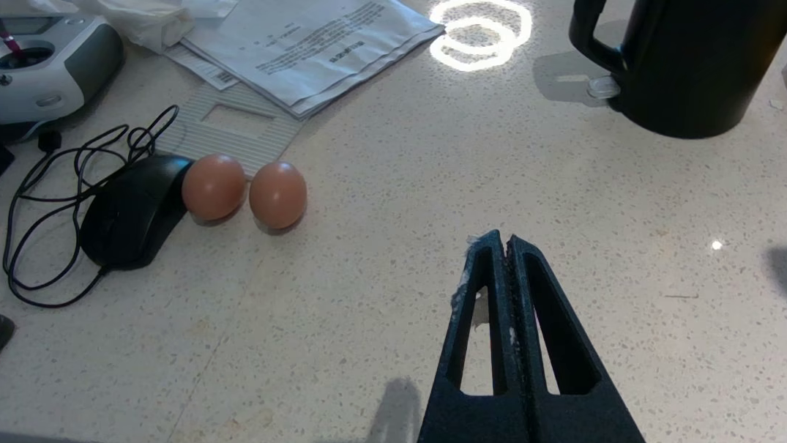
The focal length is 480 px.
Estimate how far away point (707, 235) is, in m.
0.393
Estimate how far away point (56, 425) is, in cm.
31.7
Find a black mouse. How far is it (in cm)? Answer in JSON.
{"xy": [135, 211], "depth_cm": 37.8}
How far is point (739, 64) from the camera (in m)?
0.395
